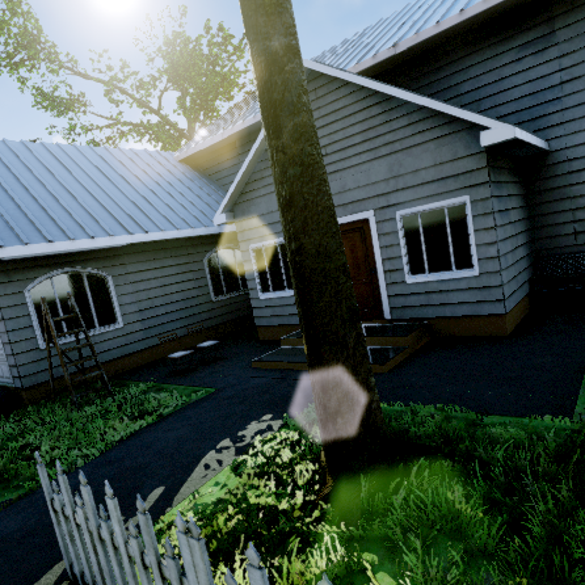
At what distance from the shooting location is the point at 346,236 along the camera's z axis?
9.04 metres

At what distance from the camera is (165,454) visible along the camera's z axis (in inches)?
206

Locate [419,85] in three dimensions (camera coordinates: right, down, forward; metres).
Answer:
(3.02, -4.93, 10.43)

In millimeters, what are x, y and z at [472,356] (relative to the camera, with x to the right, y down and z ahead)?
(2891, 1036, 6779)

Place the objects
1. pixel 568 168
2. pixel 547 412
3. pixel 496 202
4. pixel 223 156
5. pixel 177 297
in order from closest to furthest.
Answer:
1. pixel 547 412
2. pixel 496 202
3. pixel 568 168
4. pixel 177 297
5. pixel 223 156

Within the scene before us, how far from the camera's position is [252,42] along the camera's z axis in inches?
140

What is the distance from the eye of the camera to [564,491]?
2.98 metres

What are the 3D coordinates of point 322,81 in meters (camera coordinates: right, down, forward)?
(0.58, -4.20, 8.67)

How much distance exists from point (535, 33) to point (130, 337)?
11.2 metres

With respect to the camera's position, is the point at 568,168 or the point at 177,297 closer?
the point at 568,168

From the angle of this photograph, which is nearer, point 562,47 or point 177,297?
point 562,47

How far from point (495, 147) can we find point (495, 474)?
223 inches

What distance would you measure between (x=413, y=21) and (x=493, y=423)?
10425mm

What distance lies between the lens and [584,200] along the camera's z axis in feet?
29.1

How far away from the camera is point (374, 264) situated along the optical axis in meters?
8.73

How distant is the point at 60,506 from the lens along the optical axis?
3102 mm

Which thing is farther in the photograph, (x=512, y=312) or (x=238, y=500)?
(x=512, y=312)

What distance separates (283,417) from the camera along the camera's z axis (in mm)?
5675

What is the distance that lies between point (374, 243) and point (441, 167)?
1846 millimetres

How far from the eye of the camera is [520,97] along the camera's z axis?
925 centimetres

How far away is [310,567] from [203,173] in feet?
47.2

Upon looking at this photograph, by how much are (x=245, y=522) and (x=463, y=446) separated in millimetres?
2079

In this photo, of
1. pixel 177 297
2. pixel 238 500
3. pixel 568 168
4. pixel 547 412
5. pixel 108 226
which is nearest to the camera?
pixel 238 500
